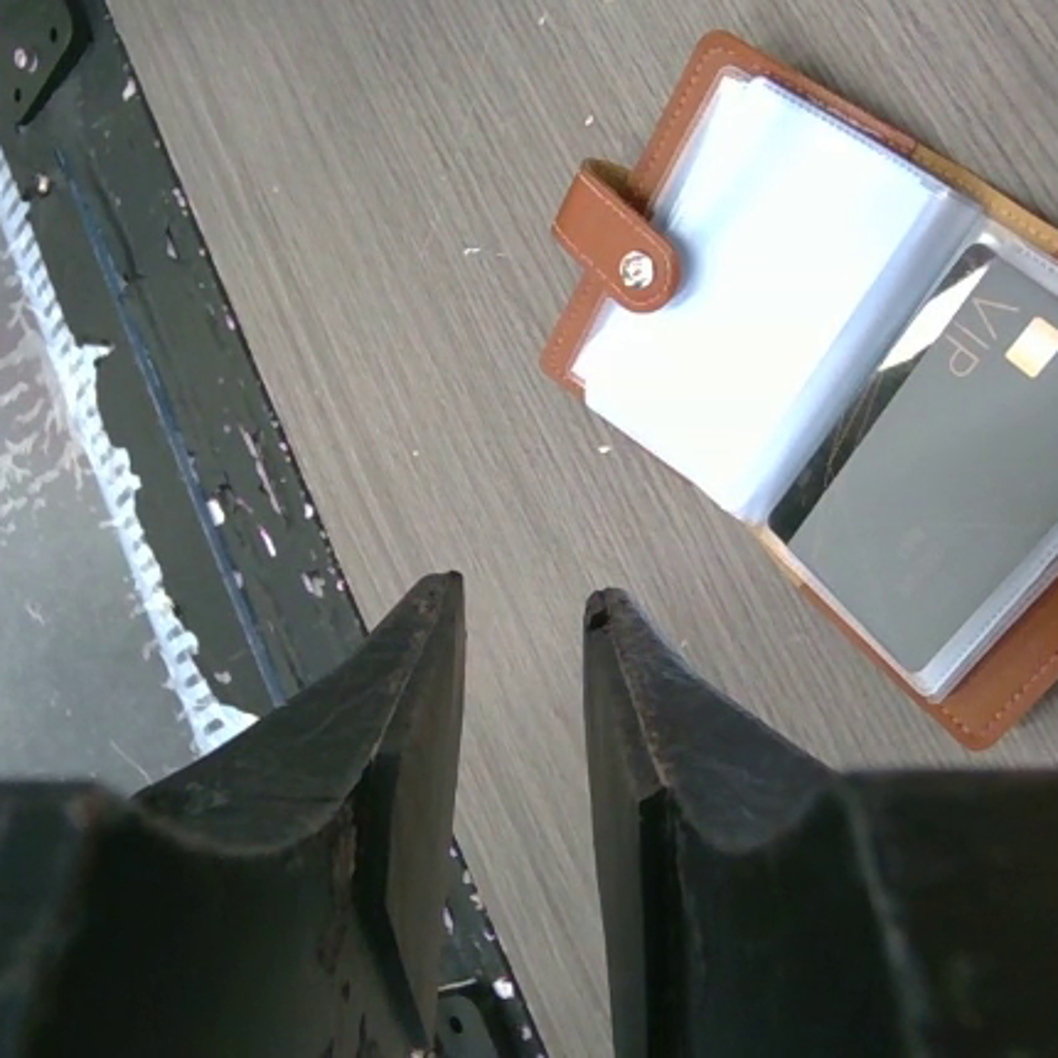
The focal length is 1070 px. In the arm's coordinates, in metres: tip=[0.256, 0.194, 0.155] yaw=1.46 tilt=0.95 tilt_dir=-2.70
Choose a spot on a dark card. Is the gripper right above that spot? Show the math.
Dark card: at (963, 481)
Spot straight below the gripper: (849, 506)
Offset right in the picture ≈ 0.027 m
Offset up in the picture ≈ 0.008 m
Picture right, in the arm's axes = (cos(yaw), sin(yaw)) = (cos(1.46), sin(1.46)) = (0.111, 0.994)
Picture up, in the arm's axes = (-sin(yaw), cos(yaw)) = (-0.994, 0.111)
Move = offset right · picture right + offset up · picture up = 0.027 · (0.111, 0.994) + 0.008 · (-0.994, 0.111) = (-0.005, 0.028) m
Goal = tip + move = (0.256, 0.194) + (-0.005, 0.028) = (0.251, 0.222) m
Length of the move = √((-0.005)² + 0.028²) = 0.028 m
Lined up (within 0.02 m)? 0.028 ≥ 0.02, so no
